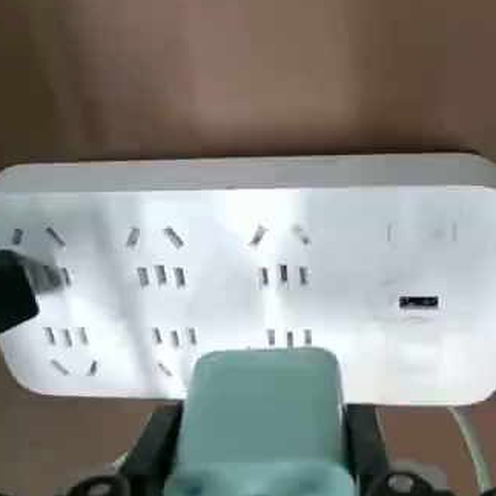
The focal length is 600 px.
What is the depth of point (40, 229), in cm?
19.4
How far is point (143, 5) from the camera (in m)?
0.18
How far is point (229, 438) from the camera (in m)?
0.13
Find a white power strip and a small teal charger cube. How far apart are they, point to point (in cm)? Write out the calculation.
White power strip: at (372, 258), depth: about 18.7 cm
Small teal charger cube: at (263, 409), depth: about 14.0 cm
Difference across the image: about 4.5 cm
Depth difference = 18.7 - 14.0 = 4.7 cm
Distance = sqrt(difference across the image^2 + depth difference^2) = sqrt(4.5^2 + 4.7^2) = 6.5 cm
